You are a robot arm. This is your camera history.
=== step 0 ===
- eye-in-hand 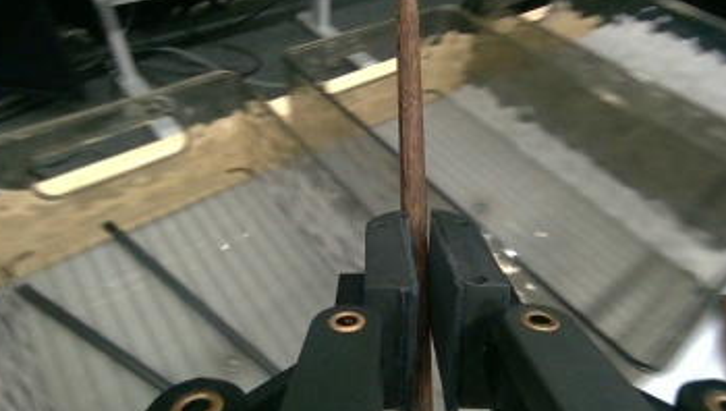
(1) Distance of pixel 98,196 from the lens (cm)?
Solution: 26.5 centimetres
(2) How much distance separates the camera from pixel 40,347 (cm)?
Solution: 22.3 centimetres
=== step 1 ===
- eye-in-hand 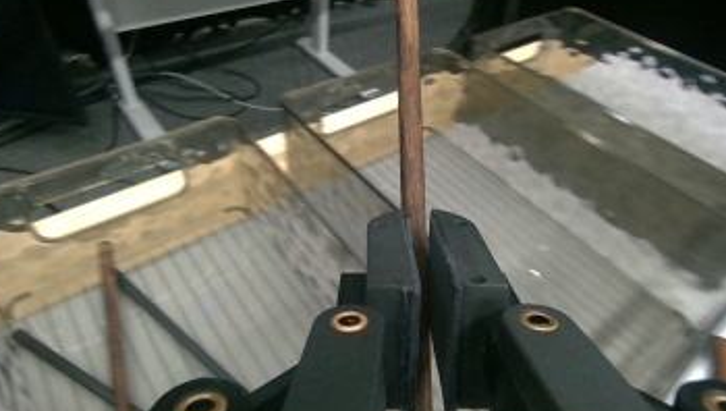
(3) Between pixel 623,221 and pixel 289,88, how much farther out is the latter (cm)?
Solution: 135.0 centimetres
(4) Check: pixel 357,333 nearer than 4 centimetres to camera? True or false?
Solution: False
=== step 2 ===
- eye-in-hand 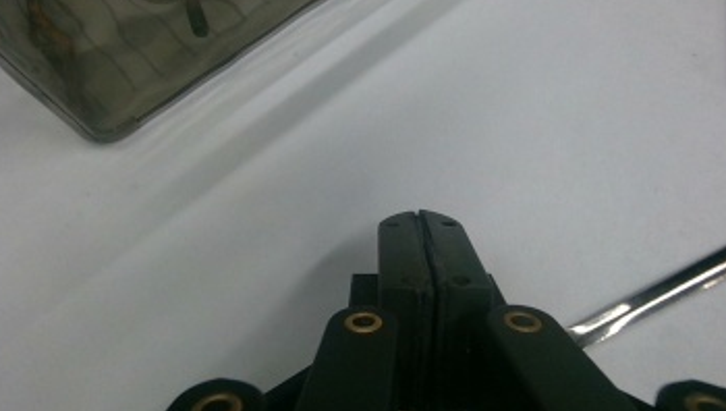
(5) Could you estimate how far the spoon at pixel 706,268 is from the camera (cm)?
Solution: 11.4 centimetres
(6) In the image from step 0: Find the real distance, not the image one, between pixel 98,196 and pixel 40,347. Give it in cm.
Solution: 8.6 centimetres
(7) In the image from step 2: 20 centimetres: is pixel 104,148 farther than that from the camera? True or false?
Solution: False
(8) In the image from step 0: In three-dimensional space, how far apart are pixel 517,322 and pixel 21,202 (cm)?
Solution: 26.8 centimetres
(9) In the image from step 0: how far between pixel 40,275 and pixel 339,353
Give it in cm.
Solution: 25.6 centimetres
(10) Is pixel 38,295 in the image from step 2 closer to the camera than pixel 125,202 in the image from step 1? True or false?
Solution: True
